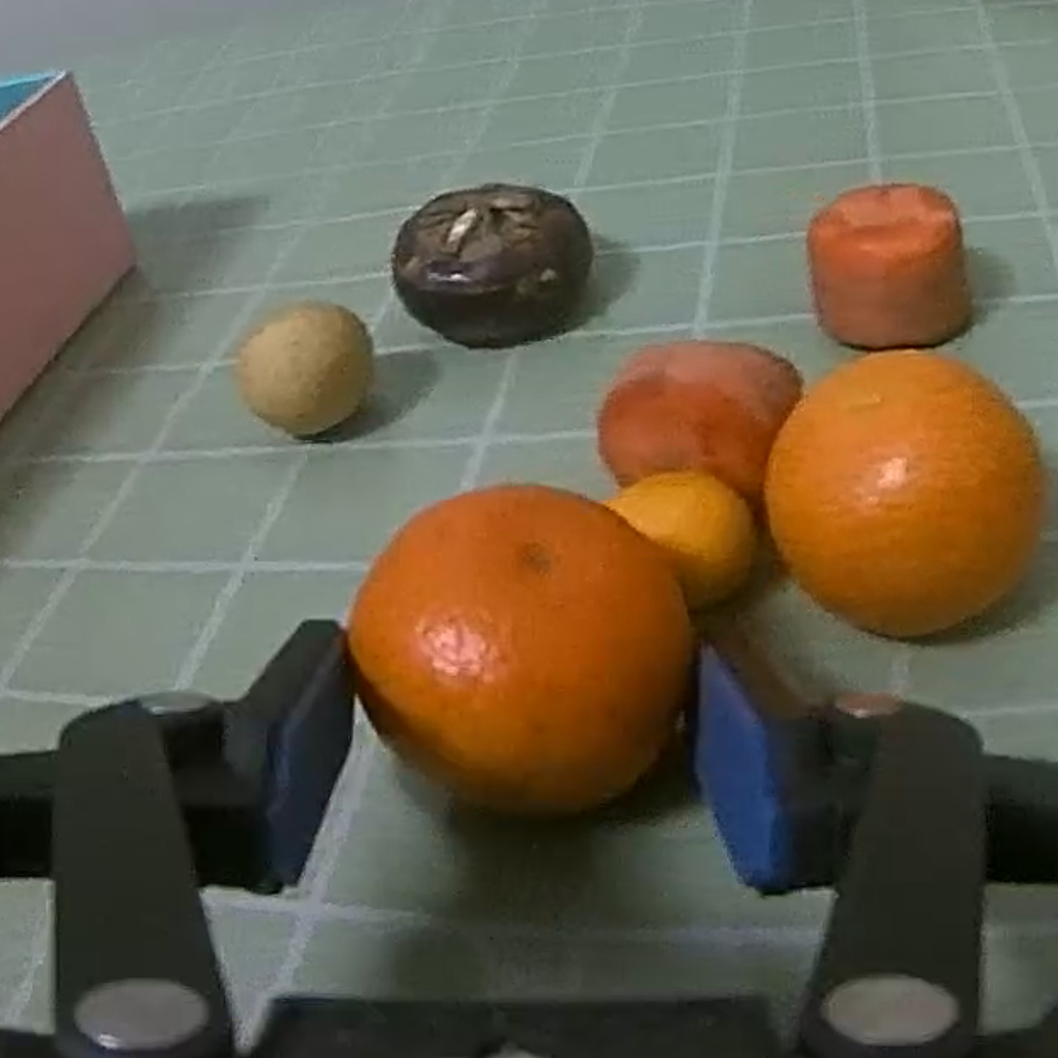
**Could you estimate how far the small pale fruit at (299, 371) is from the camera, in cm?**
roughly 23.7 cm

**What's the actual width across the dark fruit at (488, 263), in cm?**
roughly 4.0 cm

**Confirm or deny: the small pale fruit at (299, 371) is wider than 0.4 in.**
yes

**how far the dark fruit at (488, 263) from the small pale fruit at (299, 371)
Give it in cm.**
roughly 4.5 cm

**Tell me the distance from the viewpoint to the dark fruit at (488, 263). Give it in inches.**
roughly 10.0 in

